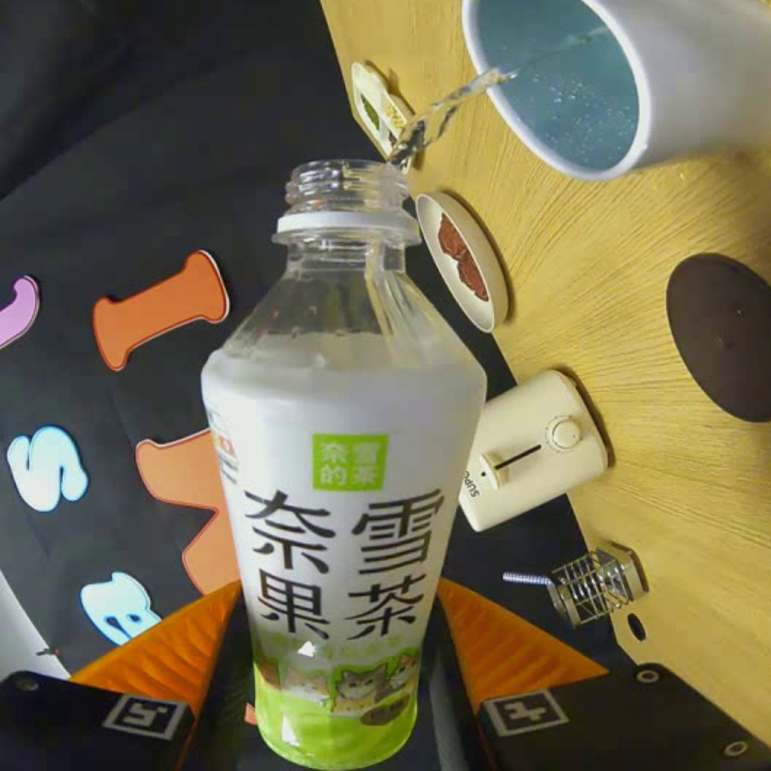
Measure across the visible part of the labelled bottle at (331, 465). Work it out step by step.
Actual size ≈ 4.9 cm
Edges: (223, 484), (470, 442)
Size in the image = √((470 − 223)² + (484 − 442)²) = 251 px
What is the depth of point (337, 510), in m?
0.083
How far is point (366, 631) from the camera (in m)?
0.093
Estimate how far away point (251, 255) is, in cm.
79.8
